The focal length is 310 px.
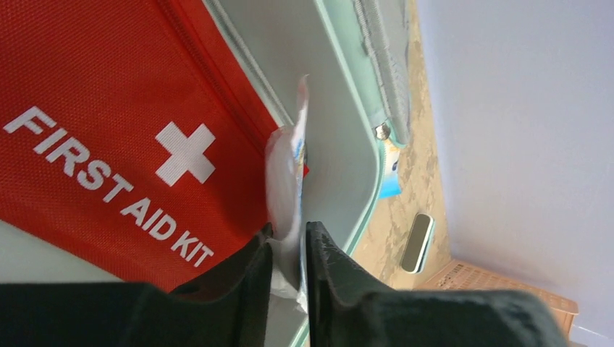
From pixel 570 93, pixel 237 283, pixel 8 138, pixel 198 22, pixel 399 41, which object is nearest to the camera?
pixel 237 283

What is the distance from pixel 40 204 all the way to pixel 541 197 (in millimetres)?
689

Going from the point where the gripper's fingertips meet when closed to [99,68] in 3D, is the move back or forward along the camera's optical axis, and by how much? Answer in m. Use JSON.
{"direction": "back", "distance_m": 0.021}

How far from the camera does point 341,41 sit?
0.16m

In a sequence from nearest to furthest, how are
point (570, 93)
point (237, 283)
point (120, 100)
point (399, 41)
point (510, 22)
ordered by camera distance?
1. point (237, 283)
2. point (120, 100)
3. point (399, 41)
4. point (510, 22)
5. point (570, 93)

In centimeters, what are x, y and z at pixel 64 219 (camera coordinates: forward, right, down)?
(13.0, -10.5, 1.8)

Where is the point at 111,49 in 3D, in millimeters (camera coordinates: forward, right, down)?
(130, -85, -54)

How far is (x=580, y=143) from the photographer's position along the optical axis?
0.45m

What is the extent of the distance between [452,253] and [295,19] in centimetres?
85.4

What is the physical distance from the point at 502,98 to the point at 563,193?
219 mm

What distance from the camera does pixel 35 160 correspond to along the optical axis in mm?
118

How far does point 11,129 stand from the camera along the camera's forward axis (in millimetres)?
111

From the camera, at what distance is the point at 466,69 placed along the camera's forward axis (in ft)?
1.51

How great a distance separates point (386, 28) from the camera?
0.551 feet

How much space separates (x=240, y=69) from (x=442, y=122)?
0.46 meters

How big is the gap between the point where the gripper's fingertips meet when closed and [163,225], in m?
0.07

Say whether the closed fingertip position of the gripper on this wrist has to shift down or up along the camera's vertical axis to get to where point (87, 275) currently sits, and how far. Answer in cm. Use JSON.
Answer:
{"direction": "down", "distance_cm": 2.4}

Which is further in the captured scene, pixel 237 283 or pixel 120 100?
pixel 120 100

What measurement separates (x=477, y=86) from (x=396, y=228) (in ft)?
0.82

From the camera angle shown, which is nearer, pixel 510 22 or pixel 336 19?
pixel 336 19

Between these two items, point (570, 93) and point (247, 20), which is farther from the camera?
point (570, 93)

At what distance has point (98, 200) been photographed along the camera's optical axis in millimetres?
137

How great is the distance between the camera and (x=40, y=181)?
12.1 cm

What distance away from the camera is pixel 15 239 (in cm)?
13.1

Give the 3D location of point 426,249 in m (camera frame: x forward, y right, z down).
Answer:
(0.547, 0.203, 0.129)

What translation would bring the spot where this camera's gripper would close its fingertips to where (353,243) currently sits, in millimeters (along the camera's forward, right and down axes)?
(68, 37, 22)

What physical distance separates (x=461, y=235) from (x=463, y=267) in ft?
0.34
